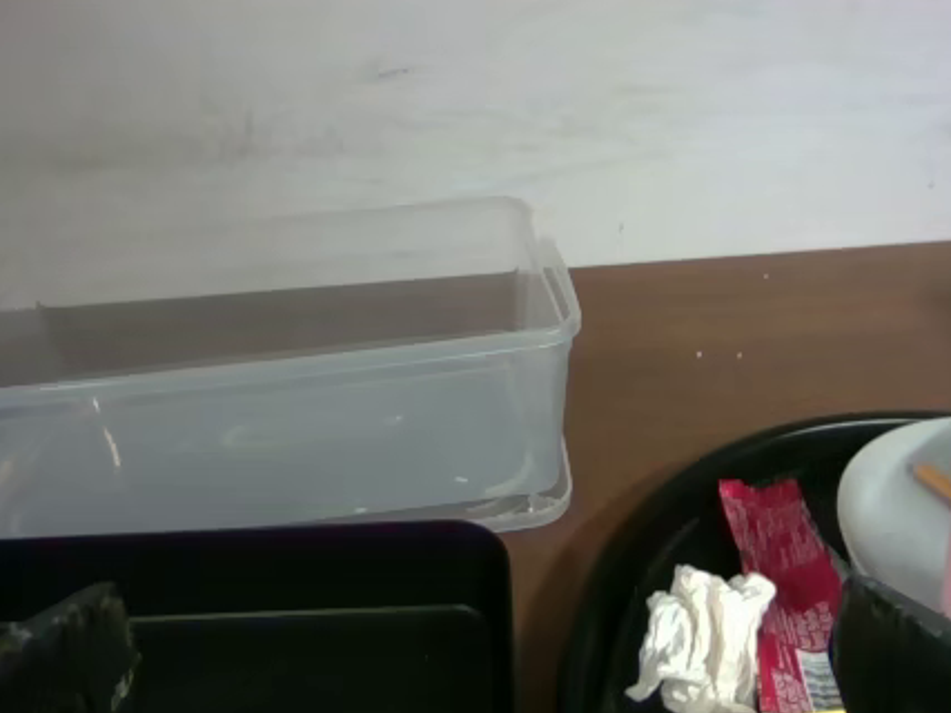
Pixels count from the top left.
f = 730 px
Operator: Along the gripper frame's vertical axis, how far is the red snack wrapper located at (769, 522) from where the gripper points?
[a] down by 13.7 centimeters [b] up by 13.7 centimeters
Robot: [a]
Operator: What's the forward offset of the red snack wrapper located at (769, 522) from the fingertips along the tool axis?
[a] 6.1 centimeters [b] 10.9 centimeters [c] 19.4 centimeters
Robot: [c]
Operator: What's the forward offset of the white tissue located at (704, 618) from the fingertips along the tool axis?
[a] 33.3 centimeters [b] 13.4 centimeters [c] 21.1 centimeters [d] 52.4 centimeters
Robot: [b]
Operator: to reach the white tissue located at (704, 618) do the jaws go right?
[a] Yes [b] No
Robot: [a]
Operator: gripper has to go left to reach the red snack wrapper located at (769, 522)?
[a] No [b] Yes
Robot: [a]
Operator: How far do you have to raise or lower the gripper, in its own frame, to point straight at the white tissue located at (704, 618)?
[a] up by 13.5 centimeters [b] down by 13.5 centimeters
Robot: [b]
